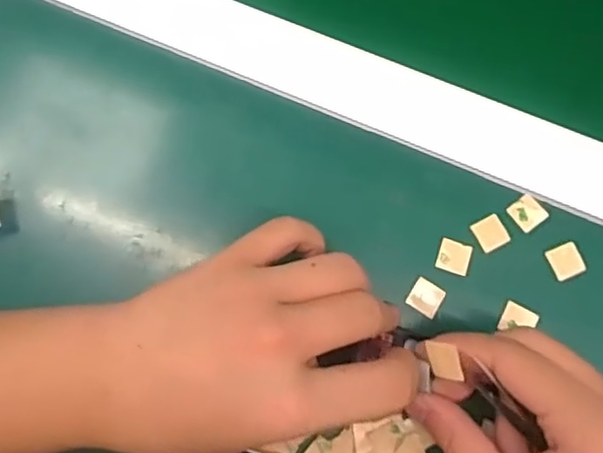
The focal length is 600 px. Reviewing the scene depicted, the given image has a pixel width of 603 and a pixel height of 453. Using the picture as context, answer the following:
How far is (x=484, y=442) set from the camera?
0.277 m

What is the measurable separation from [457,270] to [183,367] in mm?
152

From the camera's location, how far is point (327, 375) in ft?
0.790

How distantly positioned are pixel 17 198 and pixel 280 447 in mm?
185

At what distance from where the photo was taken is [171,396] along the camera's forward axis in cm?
23.6

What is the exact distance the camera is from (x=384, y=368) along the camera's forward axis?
25.0 centimetres

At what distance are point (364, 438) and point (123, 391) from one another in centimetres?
12.5

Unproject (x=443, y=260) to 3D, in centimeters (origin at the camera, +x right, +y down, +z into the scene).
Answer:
(7.0, 1.5, 32.0)

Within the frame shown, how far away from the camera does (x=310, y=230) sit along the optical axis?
0.934ft

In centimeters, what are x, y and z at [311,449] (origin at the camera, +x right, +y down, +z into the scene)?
(0.2, 10.5, 30.6)

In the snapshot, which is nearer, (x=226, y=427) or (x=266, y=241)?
(x=226, y=427)

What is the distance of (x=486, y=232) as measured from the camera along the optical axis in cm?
32.4

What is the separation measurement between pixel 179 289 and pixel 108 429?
2.42 inches

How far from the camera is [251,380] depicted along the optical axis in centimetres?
23.0

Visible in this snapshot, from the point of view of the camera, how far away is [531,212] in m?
0.326

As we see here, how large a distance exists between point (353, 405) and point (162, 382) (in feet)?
0.242

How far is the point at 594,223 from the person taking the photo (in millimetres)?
327

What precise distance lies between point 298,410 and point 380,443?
0.092 meters

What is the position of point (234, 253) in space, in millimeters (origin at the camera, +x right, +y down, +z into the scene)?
(-30, 11, 261)
